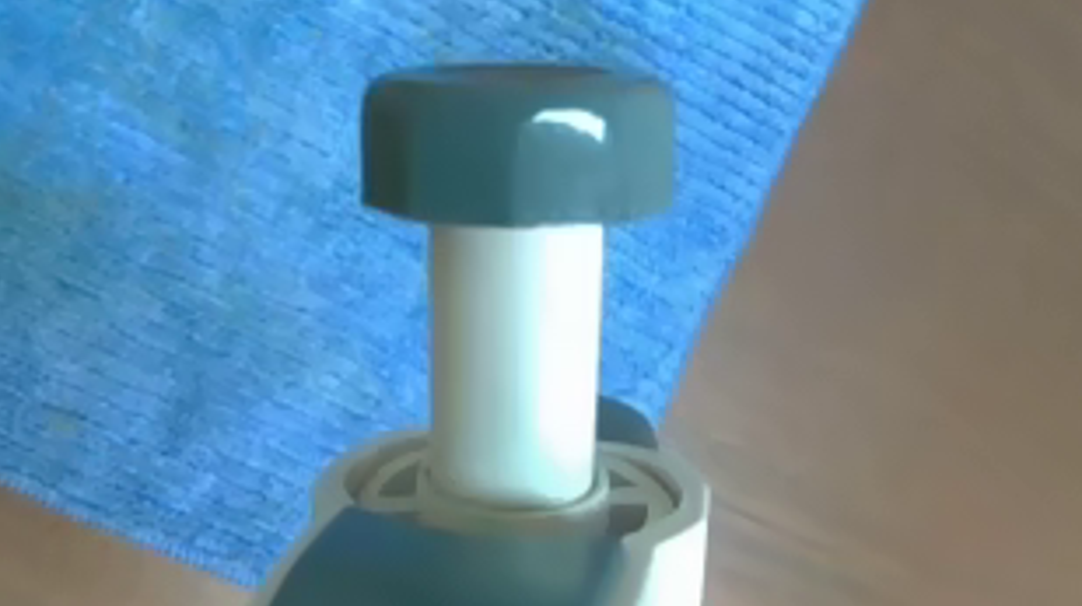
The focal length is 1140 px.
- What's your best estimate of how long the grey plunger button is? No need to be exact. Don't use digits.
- Twenty millimetres.
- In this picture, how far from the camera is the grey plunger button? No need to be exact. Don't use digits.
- Sixty-seven millimetres.
